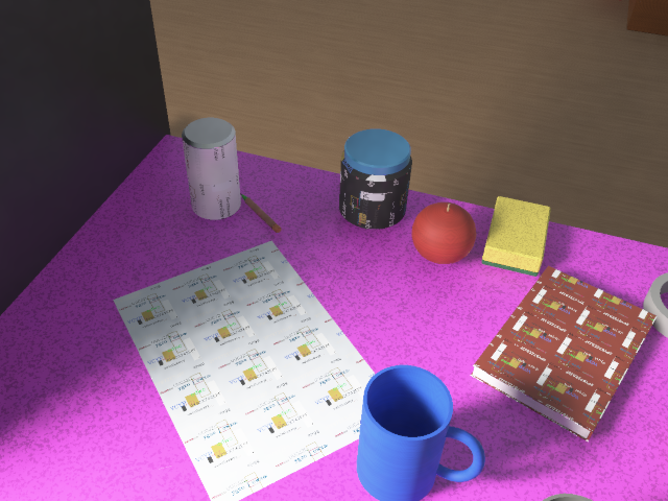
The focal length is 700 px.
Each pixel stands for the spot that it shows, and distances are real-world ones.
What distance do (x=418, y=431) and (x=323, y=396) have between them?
10.7 cm

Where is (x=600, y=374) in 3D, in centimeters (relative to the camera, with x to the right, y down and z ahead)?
(27.5, 12.8, 73.4)

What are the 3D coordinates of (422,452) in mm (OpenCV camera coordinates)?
(72, 166, 578)

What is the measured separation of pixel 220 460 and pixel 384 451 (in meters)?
0.17

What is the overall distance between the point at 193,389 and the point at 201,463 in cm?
8.7

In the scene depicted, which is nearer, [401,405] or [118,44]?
[401,405]

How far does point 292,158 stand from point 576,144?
105.7 centimetres

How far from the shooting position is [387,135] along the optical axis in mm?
888

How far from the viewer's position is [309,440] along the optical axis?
0.68 m

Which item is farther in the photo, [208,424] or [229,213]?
[229,213]

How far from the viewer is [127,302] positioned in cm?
80.7

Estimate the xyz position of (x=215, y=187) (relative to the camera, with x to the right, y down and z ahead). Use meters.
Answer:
(-0.150, -0.080, 0.874)

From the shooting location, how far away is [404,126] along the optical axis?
268.8cm

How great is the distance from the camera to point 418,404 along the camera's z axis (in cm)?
64.6

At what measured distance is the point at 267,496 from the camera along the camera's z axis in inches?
25.21

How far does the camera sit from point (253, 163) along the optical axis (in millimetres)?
1010

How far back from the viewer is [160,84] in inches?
39.48

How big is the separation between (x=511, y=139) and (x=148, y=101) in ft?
6.28

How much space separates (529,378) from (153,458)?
1.265 ft

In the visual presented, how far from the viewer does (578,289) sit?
32.32 inches
